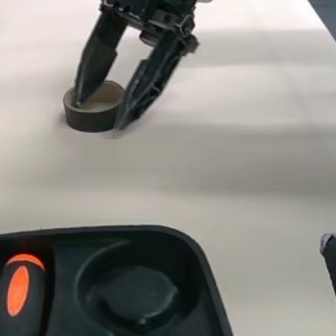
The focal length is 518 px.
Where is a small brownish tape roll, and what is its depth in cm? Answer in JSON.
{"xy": [93, 108], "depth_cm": 38.4}
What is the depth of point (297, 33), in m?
0.47
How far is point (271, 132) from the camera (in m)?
0.35
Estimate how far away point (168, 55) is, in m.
0.35
